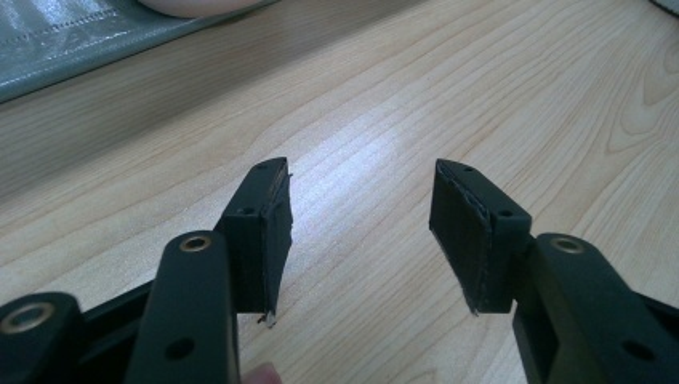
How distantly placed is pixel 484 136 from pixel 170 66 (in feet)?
0.57

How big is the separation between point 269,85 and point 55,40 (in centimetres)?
9.9

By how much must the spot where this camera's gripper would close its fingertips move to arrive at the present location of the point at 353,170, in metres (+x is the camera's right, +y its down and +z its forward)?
(0.002, -0.006, 0.062)

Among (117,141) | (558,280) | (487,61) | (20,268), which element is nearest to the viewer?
(558,280)

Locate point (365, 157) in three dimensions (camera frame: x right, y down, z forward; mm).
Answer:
(13, -17, 175)

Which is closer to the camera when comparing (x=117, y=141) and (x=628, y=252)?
(x=117, y=141)

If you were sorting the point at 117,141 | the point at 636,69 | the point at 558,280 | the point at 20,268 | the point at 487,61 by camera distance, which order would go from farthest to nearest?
the point at 636,69, the point at 487,61, the point at 117,141, the point at 20,268, the point at 558,280

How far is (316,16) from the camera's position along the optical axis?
0.21m

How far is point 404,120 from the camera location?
19.1 cm

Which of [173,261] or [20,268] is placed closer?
[173,261]

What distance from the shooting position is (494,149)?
0.20m

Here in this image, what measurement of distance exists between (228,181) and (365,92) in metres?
0.09

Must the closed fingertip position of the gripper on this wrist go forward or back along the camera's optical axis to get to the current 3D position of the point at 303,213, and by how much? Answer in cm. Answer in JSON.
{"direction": "forward", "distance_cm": 4.6}

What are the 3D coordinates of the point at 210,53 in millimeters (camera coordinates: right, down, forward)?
(-68, -73, 183)

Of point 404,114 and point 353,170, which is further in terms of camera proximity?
point 404,114

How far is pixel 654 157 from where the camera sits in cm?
22.2

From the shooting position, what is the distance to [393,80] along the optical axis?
0.20 meters

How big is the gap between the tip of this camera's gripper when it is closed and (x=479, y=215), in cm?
4.0

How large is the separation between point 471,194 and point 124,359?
0.08 meters

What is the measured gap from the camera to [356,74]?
0.20 metres

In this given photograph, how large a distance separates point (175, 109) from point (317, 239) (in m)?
0.09

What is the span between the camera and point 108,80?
6.40 inches

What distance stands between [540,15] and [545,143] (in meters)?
0.13

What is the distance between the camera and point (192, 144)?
0.16 metres

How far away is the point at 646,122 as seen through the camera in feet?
0.78

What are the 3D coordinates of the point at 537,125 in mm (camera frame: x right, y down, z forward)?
(121, -41, 212)

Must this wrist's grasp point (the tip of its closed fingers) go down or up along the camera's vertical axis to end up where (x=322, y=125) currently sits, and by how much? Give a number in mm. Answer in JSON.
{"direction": "up", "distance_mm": 29}
